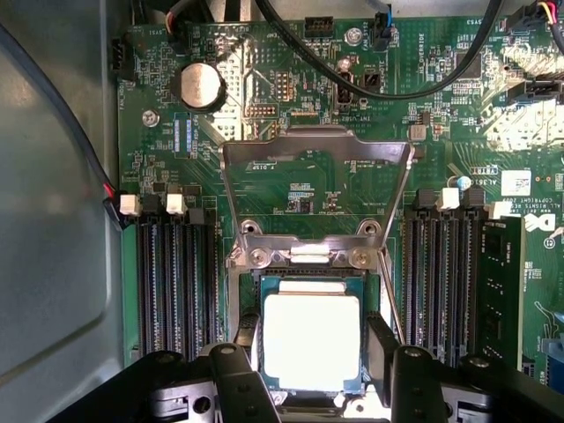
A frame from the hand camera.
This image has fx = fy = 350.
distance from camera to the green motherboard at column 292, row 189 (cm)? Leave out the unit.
16.2

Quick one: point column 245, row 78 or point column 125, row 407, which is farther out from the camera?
point column 245, row 78

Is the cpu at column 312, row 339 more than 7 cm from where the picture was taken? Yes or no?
yes

